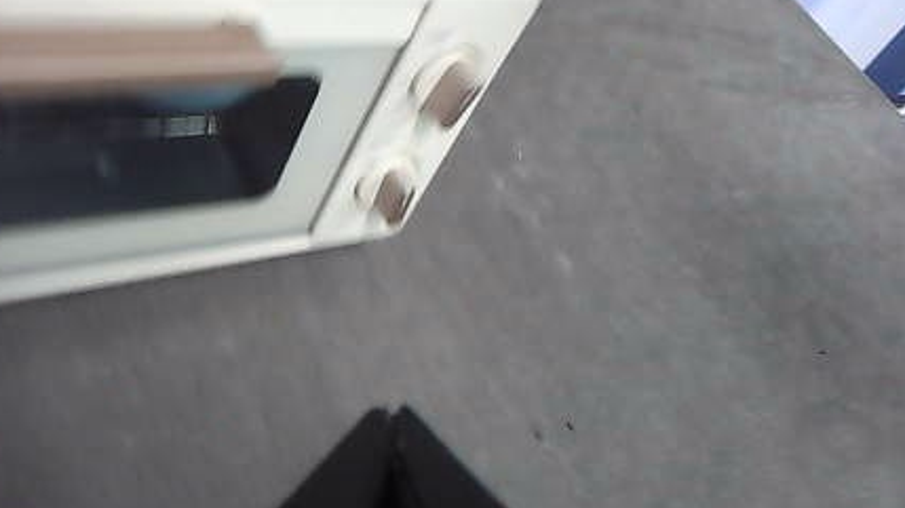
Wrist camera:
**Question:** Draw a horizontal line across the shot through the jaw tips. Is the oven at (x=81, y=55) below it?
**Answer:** No.

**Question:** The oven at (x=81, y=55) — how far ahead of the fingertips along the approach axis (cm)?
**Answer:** About 21.8 cm, forward only.

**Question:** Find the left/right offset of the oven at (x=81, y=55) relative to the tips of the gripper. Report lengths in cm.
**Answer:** My estimate is 10.4 cm to the left.

